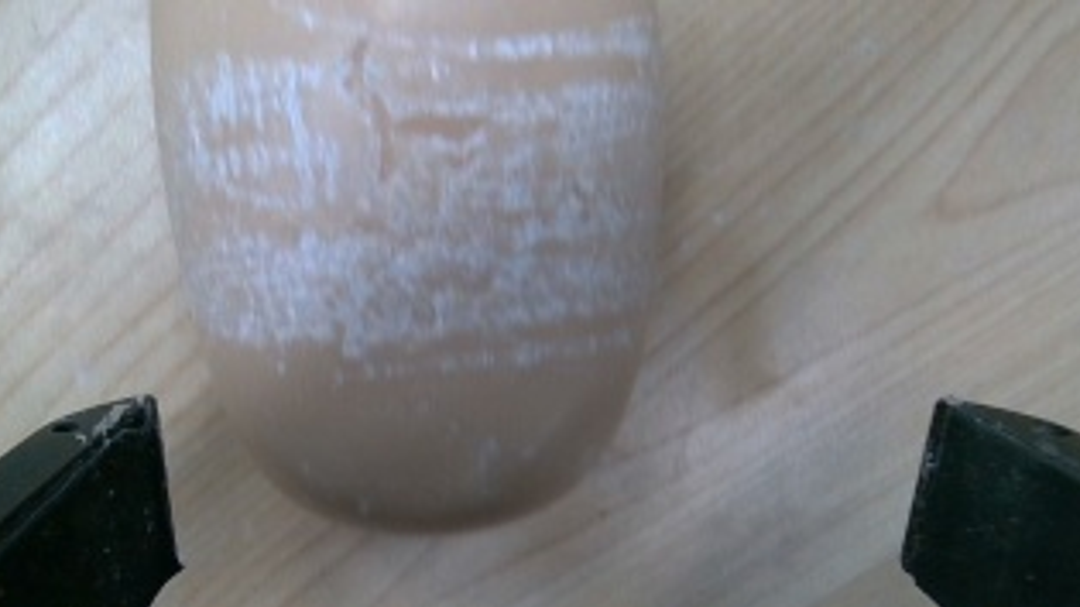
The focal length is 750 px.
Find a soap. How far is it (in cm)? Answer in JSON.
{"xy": [413, 142], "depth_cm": 7.6}
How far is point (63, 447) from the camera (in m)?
0.076
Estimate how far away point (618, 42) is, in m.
0.076
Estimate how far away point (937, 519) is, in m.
0.086
